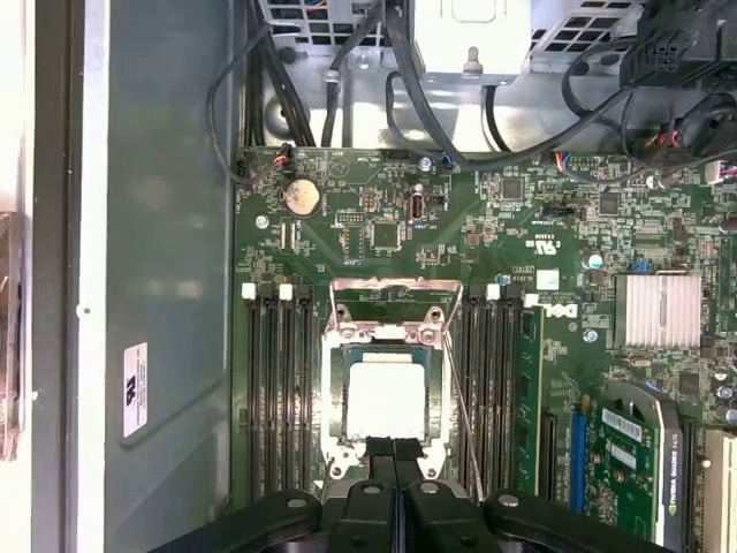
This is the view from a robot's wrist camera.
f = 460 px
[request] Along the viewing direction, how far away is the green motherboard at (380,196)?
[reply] 27.0 centimetres
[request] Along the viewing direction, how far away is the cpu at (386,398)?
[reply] 26.3 centimetres
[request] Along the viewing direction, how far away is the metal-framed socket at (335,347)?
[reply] 27.0 centimetres
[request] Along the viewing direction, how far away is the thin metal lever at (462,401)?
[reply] 26.9 centimetres
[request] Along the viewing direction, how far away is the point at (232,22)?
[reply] 26.1 centimetres
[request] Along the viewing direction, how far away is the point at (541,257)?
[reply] 27.1 centimetres
